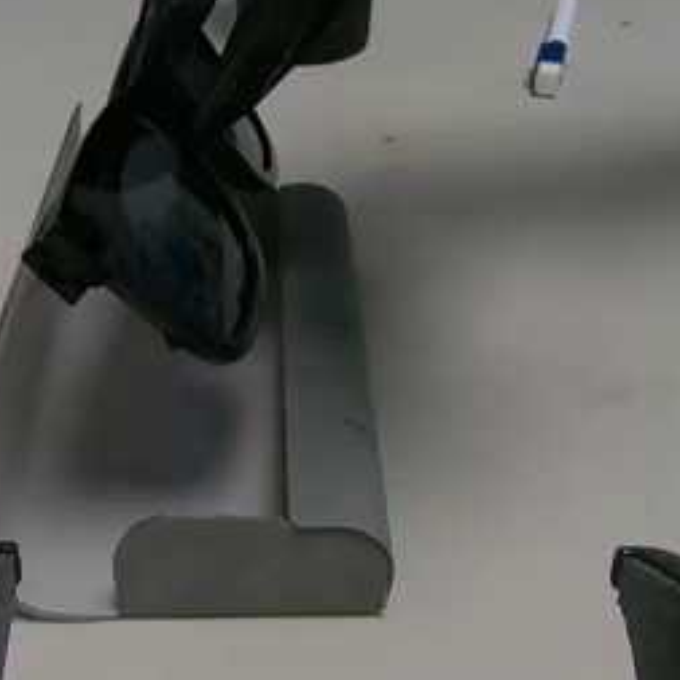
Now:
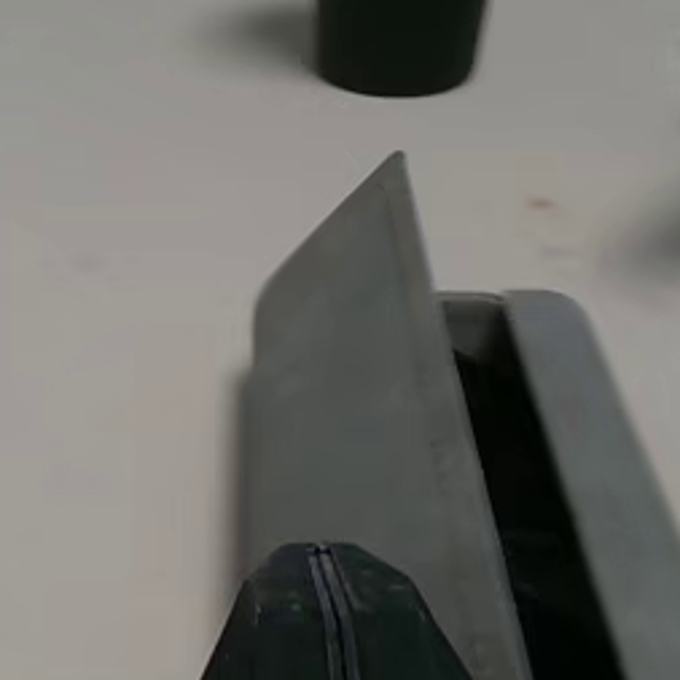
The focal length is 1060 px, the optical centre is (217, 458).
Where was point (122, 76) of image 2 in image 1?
[86, 57]
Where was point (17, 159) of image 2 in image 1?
out of view
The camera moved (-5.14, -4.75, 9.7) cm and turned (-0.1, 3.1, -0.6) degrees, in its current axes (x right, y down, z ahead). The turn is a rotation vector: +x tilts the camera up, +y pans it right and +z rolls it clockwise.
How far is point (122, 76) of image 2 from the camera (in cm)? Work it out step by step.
In image 1: (86, 57)
Lens distortion: small
Corrected for the turn = (86, 57) rotated by (0.1, -3.1, 0.6) degrees = (31, 50)
Shift in x = 31 - 122 = -91 px
Pixels from centre = 31 - 217 = -186 px
Depth = (focal length · move right - pixels from centre · move ahead) / shift = (1060 · (-5.14) - (-186) · 9.7) / (-91) = (-5448.4 - (-1804.2)) / (-91) = -3644.2 / (-91) = 40.0 cm
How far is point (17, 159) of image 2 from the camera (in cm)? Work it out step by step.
In image 1: out of view, so can't triangulate
Depth ≈ 34.7 cm
